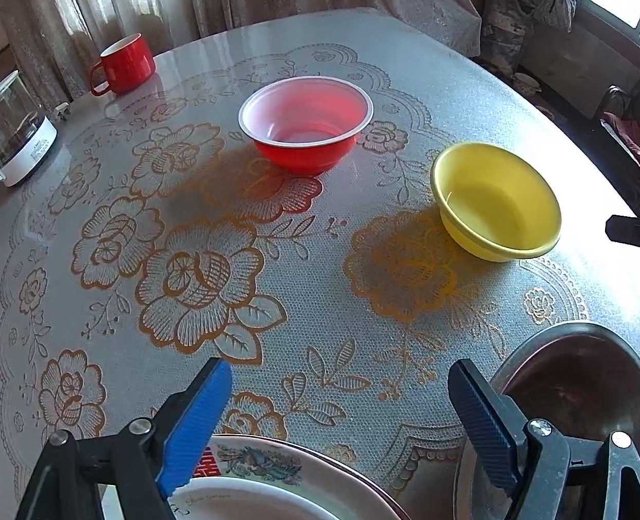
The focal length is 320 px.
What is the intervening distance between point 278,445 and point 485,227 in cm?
22.7

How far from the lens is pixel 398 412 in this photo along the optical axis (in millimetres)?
178

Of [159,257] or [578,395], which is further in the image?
[159,257]

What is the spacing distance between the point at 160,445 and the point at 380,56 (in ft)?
1.674

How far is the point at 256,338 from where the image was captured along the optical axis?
20.7cm

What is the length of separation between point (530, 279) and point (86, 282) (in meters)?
0.390

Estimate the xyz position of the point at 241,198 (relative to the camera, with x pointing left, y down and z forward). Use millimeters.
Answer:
(69, -54, 269)

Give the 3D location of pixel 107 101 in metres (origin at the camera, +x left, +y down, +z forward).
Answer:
(0.376, -0.281, 0.411)

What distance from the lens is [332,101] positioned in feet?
0.913

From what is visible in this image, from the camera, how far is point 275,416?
0.593 ft

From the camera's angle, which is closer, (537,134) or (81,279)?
(81,279)

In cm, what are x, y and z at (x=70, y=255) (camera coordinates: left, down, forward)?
(26.0, -0.8, 25.3)

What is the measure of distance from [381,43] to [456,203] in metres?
0.367

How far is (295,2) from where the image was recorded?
1.166 metres

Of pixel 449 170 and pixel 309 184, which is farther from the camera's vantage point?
pixel 309 184

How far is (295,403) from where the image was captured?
18.5cm

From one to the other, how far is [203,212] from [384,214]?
155mm

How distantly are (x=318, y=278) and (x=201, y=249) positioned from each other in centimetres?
9.9

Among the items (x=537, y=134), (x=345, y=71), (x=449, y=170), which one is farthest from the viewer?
(x=345, y=71)

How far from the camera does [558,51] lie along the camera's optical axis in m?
1.353

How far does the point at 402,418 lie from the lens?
17.5cm

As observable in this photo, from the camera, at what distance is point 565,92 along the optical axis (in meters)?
1.502

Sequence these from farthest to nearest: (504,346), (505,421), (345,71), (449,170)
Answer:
1. (345,71)
2. (449,170)
3. (504,346)
4. (505,421)
